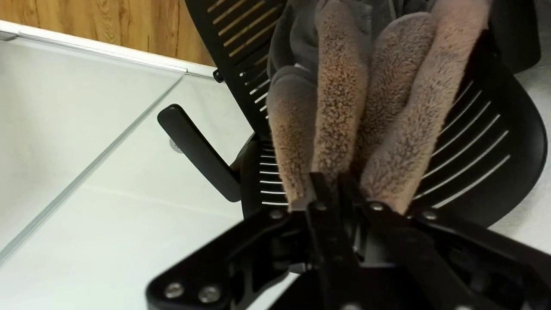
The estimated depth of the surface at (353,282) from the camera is 78 mm.
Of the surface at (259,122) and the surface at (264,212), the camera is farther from the surface at (259,122).
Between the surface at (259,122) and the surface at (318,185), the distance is 643 mm.
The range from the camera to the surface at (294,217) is 126 mm.
